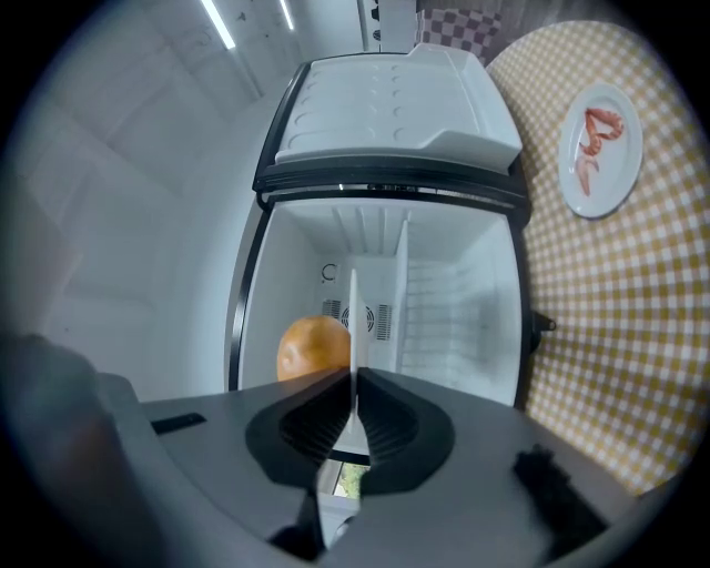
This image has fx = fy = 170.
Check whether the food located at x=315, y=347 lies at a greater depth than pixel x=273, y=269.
no
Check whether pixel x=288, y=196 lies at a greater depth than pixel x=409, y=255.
no
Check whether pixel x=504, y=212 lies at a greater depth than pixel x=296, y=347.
yes
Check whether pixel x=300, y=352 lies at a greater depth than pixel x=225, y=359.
no
